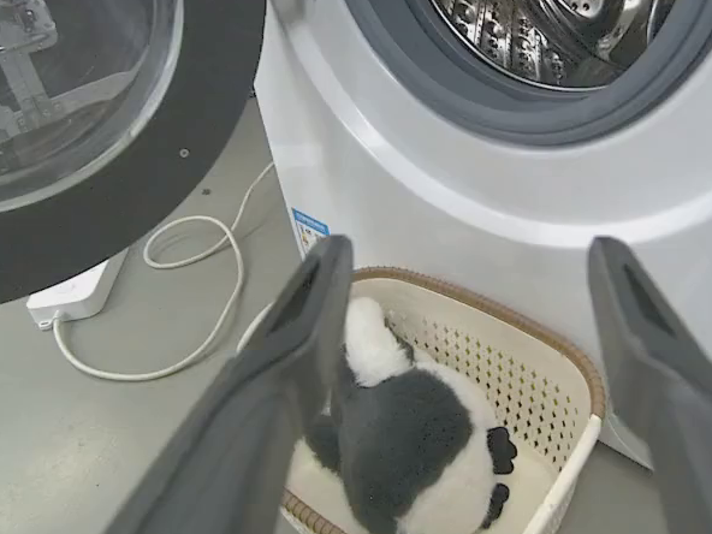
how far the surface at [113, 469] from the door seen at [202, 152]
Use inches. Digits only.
14.2
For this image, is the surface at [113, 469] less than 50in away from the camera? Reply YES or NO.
YES
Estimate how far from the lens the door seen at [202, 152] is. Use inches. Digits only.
22.1
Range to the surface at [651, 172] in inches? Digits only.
14.6
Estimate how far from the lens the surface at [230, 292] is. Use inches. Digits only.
34.6
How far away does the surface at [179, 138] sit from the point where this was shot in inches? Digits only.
21.5
